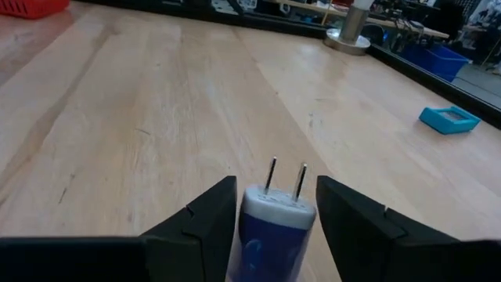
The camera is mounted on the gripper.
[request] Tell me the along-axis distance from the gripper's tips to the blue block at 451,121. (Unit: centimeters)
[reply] 17.4
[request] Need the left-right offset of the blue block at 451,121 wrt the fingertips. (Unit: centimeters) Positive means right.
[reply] 21.1
